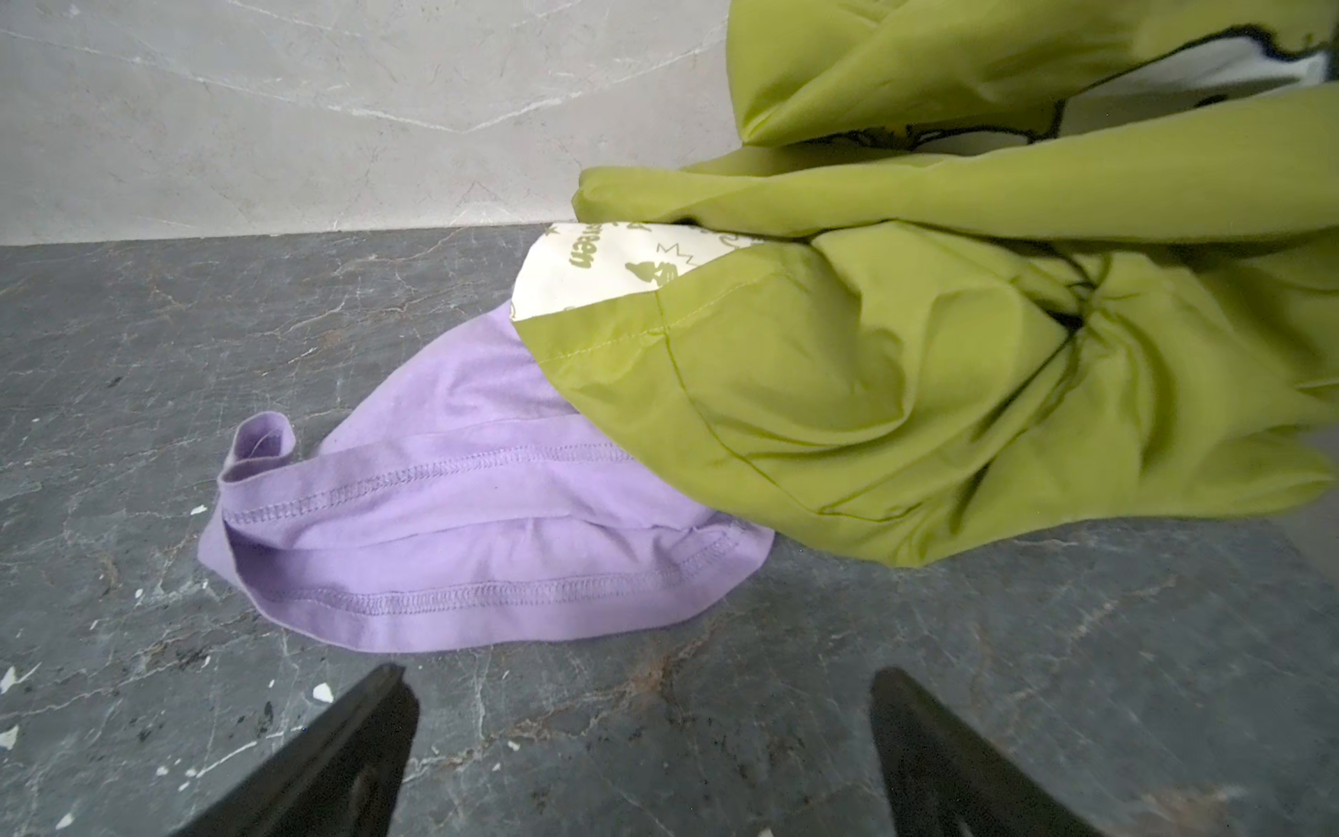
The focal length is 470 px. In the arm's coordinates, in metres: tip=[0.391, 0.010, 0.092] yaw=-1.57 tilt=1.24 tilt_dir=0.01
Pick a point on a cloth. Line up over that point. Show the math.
Cloth: pixel (467, 521)
Where the gripper would land: (645, 772)
Gap right in the image ~ -0.073 m
Gap up in the image ~ 0.079 m
Image right, in the arm's axes = (cos(yaw), sin(yaw)) = (cos(-1.57), sin(-1.57)) = (0.001, -1.000)
Image up, in the arm's axes = (-sin(yaw), cos(yaw)) = (1.000, 0.001)
Move = gap right * image right + gap up * image up = -0.073 * (0.001, -1.000) + 0.079 * (1.000, 0.001) = (0.079, 0.073) m
New position = tip + move = (0.391, 0.010) + (0.079, 0.073) = (0.470, 0.083) m
Length of the move = sqrt(0.079**2 + 0.073**2) = 0.108 m
Lined up before the move (within 0.02 m)? 0.108 >= 0.02, so no
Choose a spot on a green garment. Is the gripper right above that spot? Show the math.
Green garment: pixel (1029, 338)
Where the gripper would land: (645, 772)
Gap right in the image ~ 0.132 m
Gap up in the image ~ 0.098 m
Image right, in the arm's axes = (cos(yaw), sin(yaw)) = (cos(-1.57), sin(-1.57)) = (0.001, -1.000)
Image up, in the arm's axes = (-sin(yaw), cos(yaw)) = (1.000, 0.001)
Move = gap right * image right + gap up * image up = 0.132 * (0.001, -1.000) + 0.098 * (1.000, 0.001) = (0.098, -0.132) m
New position = tip + move = (0.391, 0.010) + (0.098, -0.132) = (0.489, -0.122) m
Length of the move = sqrt(0.098**2 + (-0.132)**2) = 0.164 m
Lined up (within 0.02 m)? 0.164 >= 0.02, so no
